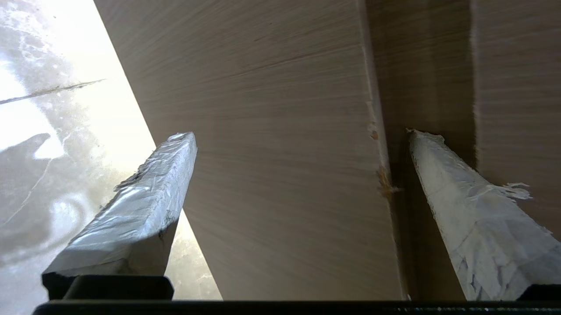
depth margin the closed drawer seen at (280, 175) over the spot at (281, 87) (centimetres) ... 2.6
distance camera to the spot at (401, 145) (centimetres) ... 12.3
camera-to-spot at (245, 36) distance (centimetres) ... 14.7
